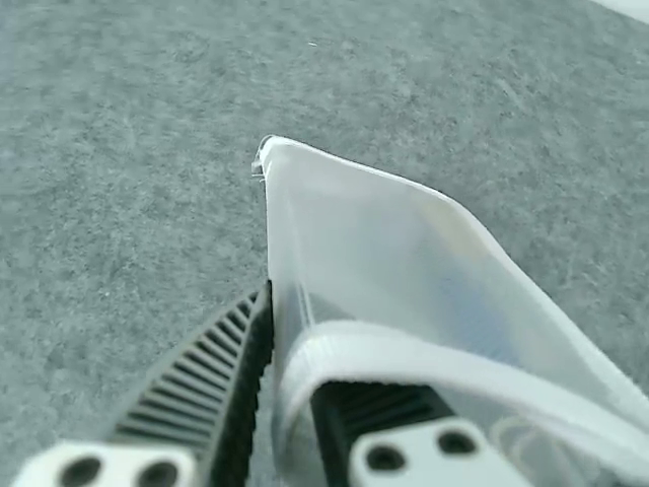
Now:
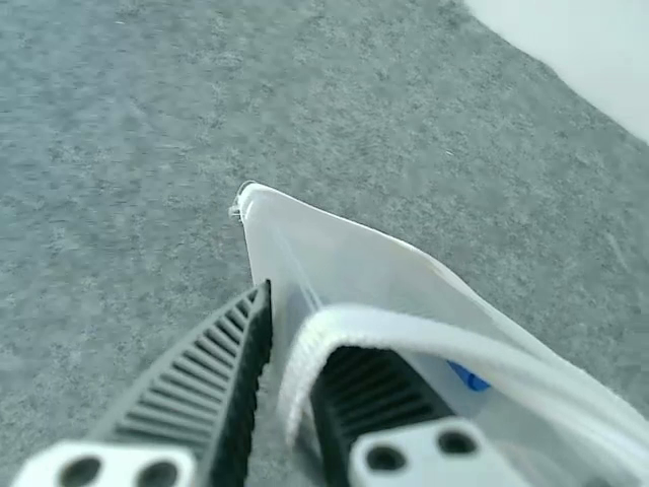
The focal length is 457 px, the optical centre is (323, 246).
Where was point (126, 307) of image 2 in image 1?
[15, 313]
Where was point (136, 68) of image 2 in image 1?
out of view
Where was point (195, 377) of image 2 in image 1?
on the gripper
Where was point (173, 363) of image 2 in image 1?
on the gripper
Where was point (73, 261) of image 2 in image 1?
out of view
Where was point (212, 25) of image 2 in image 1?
out of view
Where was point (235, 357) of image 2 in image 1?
on the gripper
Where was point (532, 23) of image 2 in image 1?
out of view
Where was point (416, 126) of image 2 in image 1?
[274, 27]
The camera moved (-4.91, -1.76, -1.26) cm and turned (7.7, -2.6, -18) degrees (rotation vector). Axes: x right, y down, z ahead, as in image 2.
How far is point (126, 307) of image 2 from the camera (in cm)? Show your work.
In image 1: (15, 313)
Lens distortion: small
Without the rotation = (15, 313) rotated by (-7.7, 2.6, 18) degrees = (25, 278)
Shift in x = 25 − 126 = -101 px
Pixels from centre = 25 − 323 = -298 px
Depth = (focal length × move right − pixels from centre × move ahead) ÷ shift = (457 × (-4.91) − (-298) × (-1.26)) ÷ (-101) = (-2243.87 − 375.48) ÷ (-101) = -2619.35 ÷ (-101) = 25.9 cm
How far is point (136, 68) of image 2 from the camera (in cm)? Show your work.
In image 1: out of view, so can't triangulate
Estimated depth ≈ 32.2 cm
